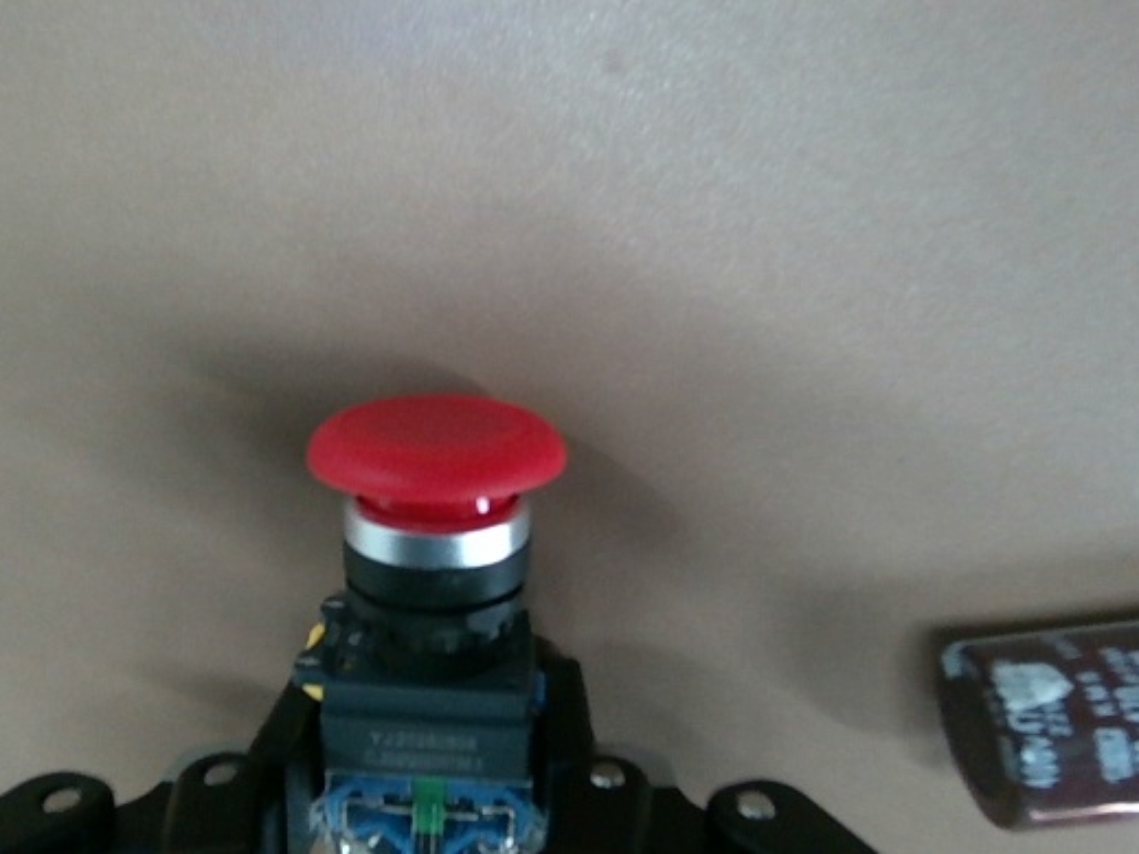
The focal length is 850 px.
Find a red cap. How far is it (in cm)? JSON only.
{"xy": [437, 448], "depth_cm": 12.3}
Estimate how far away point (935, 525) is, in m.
0.146
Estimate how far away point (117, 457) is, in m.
0.152
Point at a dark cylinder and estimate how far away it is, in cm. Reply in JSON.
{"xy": [1087, 718], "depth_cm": 12.9}
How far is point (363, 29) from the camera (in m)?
0.134
